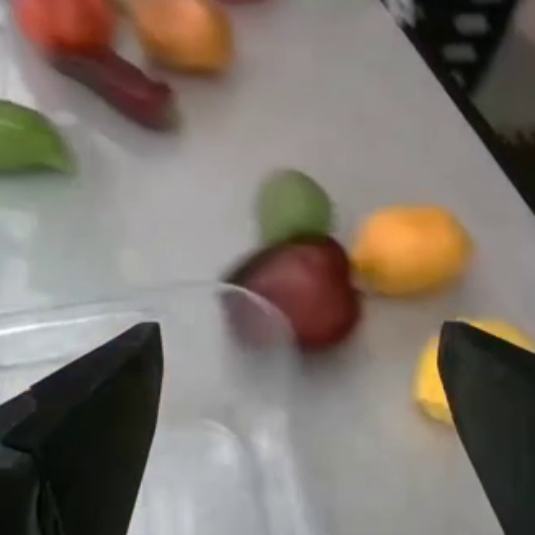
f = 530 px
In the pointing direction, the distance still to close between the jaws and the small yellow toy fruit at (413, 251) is 19.2 cm.
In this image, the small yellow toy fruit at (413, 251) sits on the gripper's right.
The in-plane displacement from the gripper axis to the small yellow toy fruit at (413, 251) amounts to 8.2 cm to the right and 4.6 cm down.
